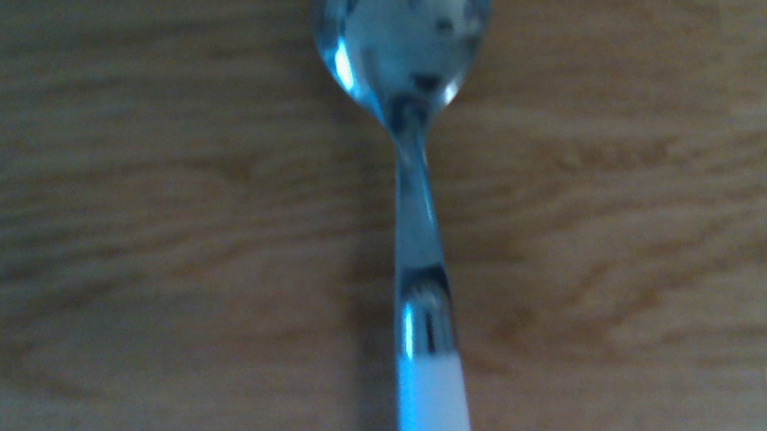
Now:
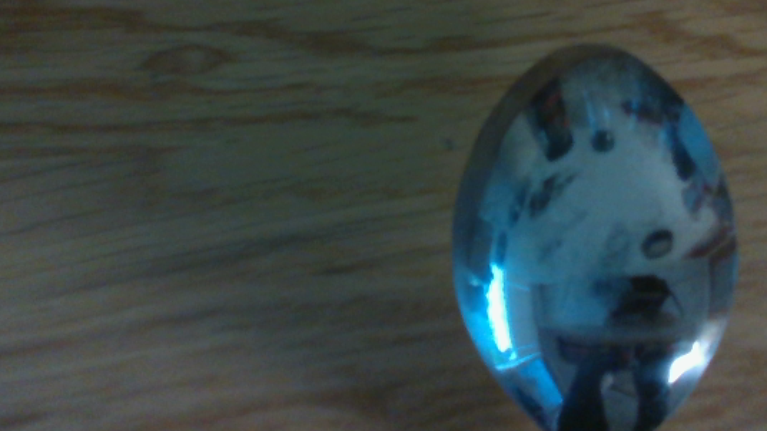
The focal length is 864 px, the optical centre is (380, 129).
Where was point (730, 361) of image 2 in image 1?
[520, 146]
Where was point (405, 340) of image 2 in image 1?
[275, 119]
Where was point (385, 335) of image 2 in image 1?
[259, 115]
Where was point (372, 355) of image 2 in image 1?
[248, 129]
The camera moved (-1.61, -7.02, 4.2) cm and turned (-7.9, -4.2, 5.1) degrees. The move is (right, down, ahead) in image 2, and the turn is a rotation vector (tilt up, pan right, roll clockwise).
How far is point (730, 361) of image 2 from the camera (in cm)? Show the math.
Same point in image 1: (520, 146)
Lens distortion: small
With the camera's turn undone = (520, 146) rotated by (7.9, 4.2, -5.1) degrees = (583, 10)
Disparity in y = 10 - 361 = -351 px
Pixels from centre = 10 - 129 = -119 px
Depth = (focal length * move down - pixels from centre * move ahead) / disparity = (864 * (-7.02) - (-119) * 4.2) / (-351) = (-6065.28 - (-499.8)) / (-351) = -5565.48 / (-351) = 15.9 cm
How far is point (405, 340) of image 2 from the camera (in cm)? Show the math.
Same point in image 1: (275, 119)
Lens distortion: small
With the camera's turn undone = (275, 119) rotated by (7.9, 4.2, -5.1) degrees = (332, 6)
Disparity in y = 6 - 340 = -334 px
Pixels from centre = 6 - 129 = -123 px
Depth = (focal length * move down - pixels from centre * move ahead) / disparity = (864 * (-7.02) - (-123) * 4.2) / (-334) = (-6065.28 - (-516.6)) / (-334) = -5548.68 / (-334) = 16.6 cm
